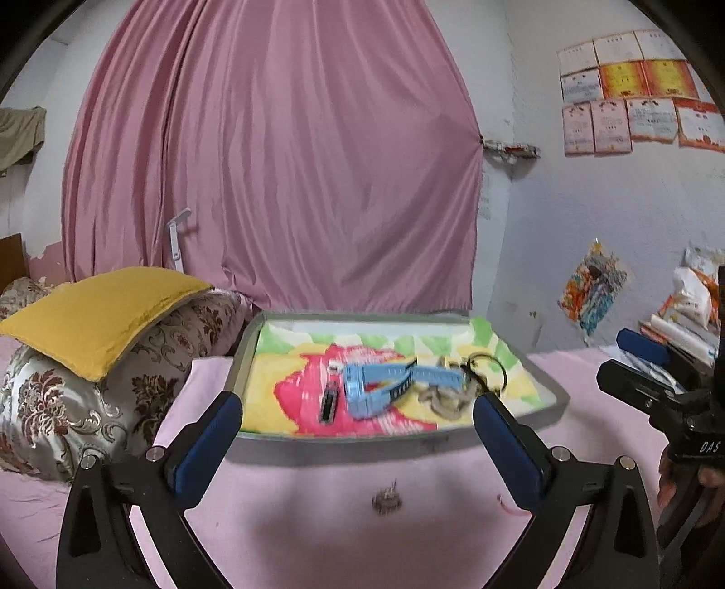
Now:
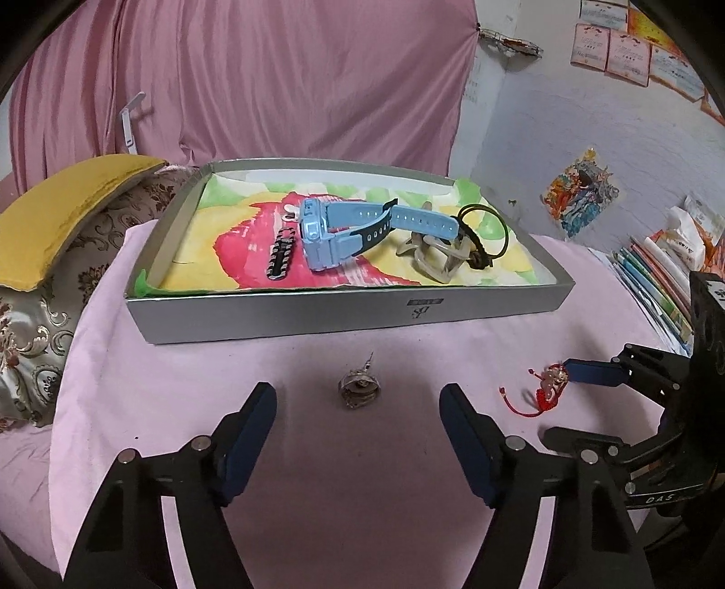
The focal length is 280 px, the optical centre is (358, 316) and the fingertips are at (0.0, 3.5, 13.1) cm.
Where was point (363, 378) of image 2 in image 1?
[389, 497]
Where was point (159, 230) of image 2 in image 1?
[231, 375]
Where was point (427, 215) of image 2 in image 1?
[439, 371]
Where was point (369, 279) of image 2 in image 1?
[396, 423]
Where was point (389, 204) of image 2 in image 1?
[409, 364]
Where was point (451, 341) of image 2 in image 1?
[458, 464]
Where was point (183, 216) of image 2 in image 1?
[246, 361]
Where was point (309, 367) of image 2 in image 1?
[351, 488]
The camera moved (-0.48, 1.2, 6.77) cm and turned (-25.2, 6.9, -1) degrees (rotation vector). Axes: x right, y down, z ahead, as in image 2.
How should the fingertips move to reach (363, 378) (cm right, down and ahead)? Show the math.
Match in image 1: (389, 497)
Lens distortion: too large to triangulate
Estimated depth ≈ 14.2 cm
Right of the camera = (x − centre x) × depth / focal length = (363 − 358) × 14.2 / 280 = 0.3 cm
Down from the camera = (y − centre y) × depth / focal length = (378 − 316) × 14.2 / 280 = 3.1 cm
From the fingertips = (right, down, depth) − fingertips = (0.3, 3.1, 14.2) − (0.0, 3.5, 13.1) = (0.3, -0.4, 1.1) cm
Between the fingers? maybe
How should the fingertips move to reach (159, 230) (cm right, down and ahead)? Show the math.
Match in image 1: (231, 375)
Lens distortion: too large to triangulate
Estimated depth ≈ 15.2 cm
Right of the camera ≈ -13.9 cm
Down from the camera ≈ -6.0 cm
From the fingertips = (right, down, depth) − fingertips = (-13.9, -6.0, 15.2) − (0.0, 3.5, 13.1) = (-13.9, -9.5, 2.1) cm
Between the fingers? no
